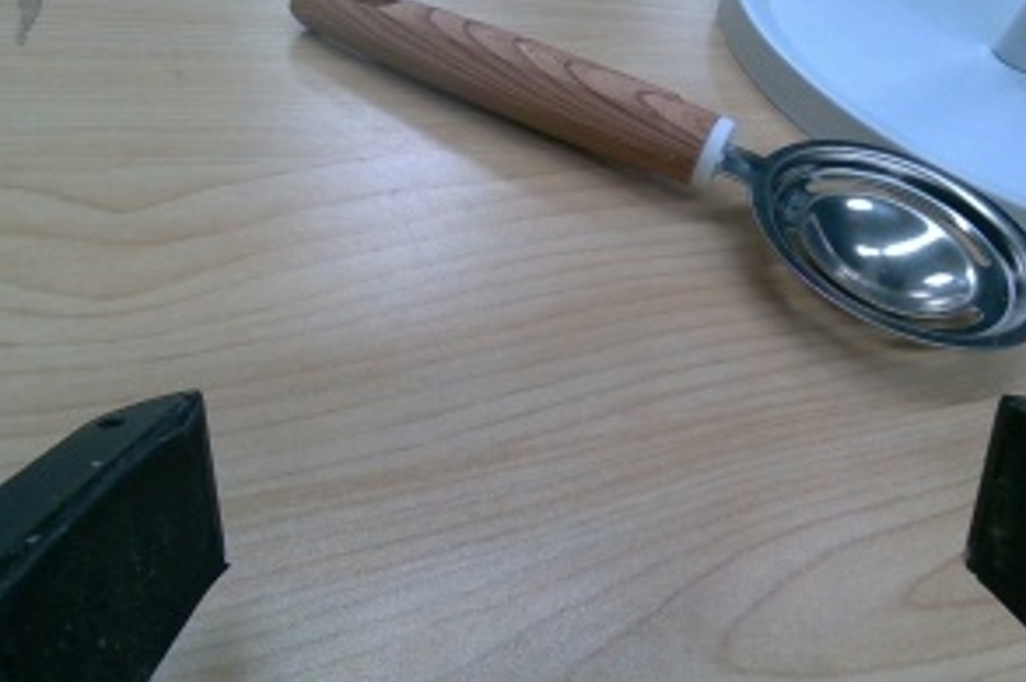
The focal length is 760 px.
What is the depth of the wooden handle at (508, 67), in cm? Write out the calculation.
Real size ≈ 2.0 cm
Edges: (492, 111), (521, 36)
Apparent size = √((521 − 492)² + (111 − 36)²) = 80 px
Depth = focal length × real size ÷ apparent size = 760 × 2.0 ÷ 80 = 19.0 cm
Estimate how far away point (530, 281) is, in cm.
16.4
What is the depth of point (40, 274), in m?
0.14
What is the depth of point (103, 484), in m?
0.07
